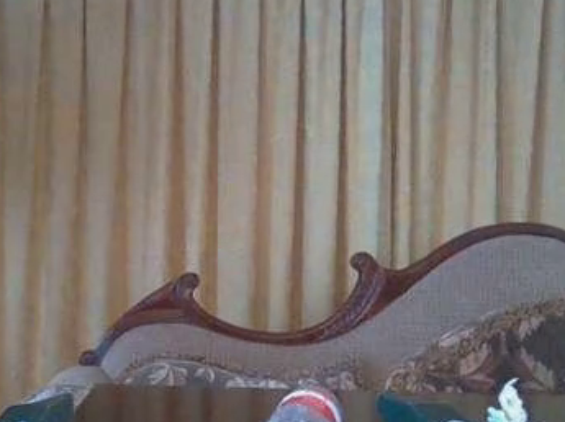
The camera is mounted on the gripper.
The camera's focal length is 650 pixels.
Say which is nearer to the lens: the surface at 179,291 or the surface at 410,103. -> surface at 179,291
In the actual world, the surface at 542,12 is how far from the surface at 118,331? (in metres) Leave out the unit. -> 2.11
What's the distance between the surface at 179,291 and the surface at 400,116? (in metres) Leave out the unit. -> 1.21
